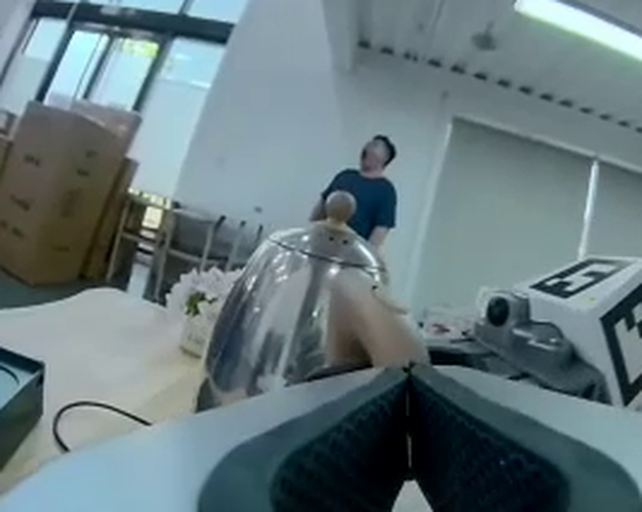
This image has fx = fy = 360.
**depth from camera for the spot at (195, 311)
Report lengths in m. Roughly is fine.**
0.8 m.

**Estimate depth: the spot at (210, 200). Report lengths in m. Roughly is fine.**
3.4 m.

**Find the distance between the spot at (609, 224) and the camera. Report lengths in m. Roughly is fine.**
3.2 m.

